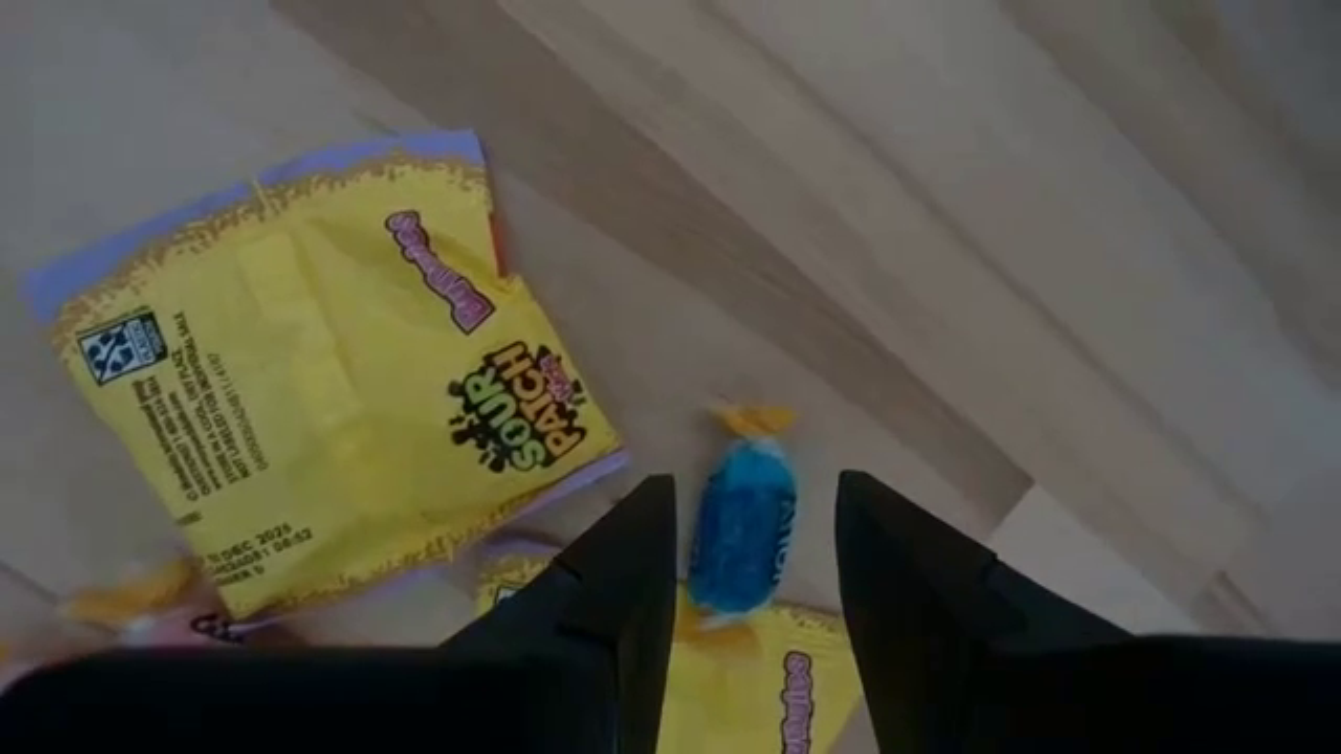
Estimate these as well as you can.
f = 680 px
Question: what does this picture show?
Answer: a gripper's view of yellow candy packets and wrapped sweets lying on a wood-look surface.

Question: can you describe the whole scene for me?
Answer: a dark two-fingered gripper is open over a wood-look surface in dim light. there are two yellow sour patch kids style packets, one mostly hidden at the bottom, and a blue wrapped sweet with orange ends between the fingers. something pink and orange is partly visible at the lower left.

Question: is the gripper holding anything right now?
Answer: it doesn't look like it's gripping anything, though a blue wrapped sweet sits between its open fingers.

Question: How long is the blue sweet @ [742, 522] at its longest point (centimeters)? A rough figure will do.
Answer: 4 centimetres.

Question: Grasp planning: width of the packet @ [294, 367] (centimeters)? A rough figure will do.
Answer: 7 centimetres.

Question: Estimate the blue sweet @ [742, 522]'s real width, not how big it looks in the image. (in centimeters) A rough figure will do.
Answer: 2 centimetres.

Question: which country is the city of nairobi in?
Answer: kenya

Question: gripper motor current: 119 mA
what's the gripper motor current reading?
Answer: the gripper motor current is 119 mA.

